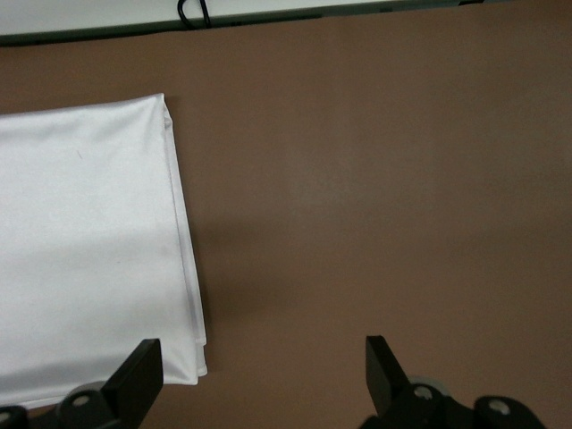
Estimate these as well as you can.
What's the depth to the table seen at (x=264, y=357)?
44.0 centimetres

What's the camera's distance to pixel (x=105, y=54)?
42.5 centimetres

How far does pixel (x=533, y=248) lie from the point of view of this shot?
46.9 centimetres

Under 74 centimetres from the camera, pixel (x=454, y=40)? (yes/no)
yes

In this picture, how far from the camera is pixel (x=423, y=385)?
10.7 centimetres

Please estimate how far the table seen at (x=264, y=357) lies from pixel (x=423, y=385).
36.4 centimetres

